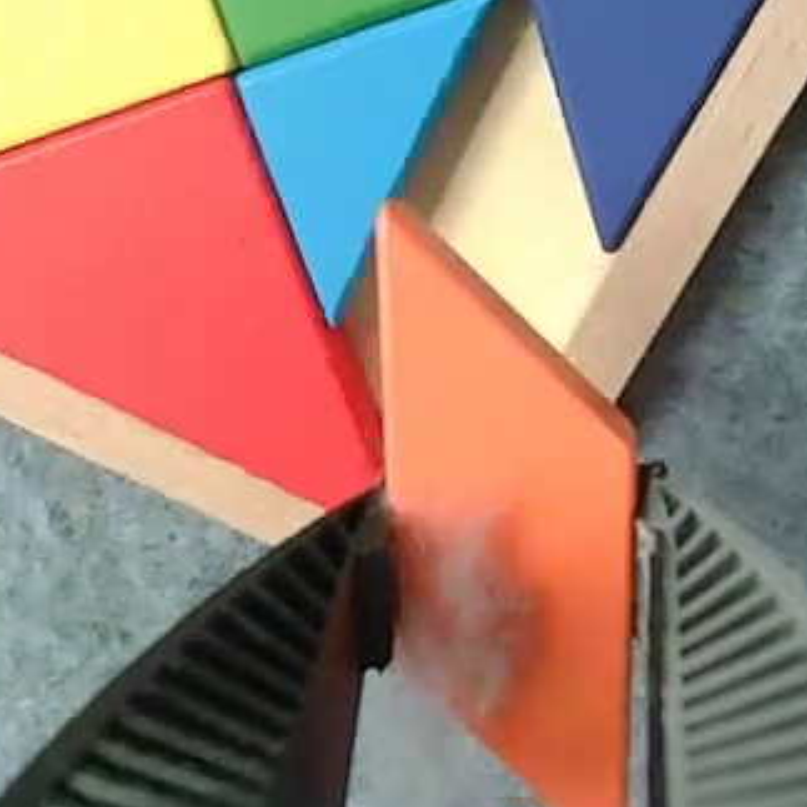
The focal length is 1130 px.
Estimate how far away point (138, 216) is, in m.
0.15
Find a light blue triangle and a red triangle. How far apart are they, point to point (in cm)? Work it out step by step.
Light blue triangle: at (351, 136), depth ≈ 14.0 cm
Red triangle: at (111, 296), depth ≈ 15.1 cm
Offset in the image plane ≈ 3.9 cm
Depth offset = 15.1 - 14.0 = 1.1 cm
Straight-line distance = √(offset in the image plane² + depth offset²) = √(3.9² + 1.1²) = 4.1 cm
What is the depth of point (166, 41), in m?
0.14
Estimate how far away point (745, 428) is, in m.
0.16
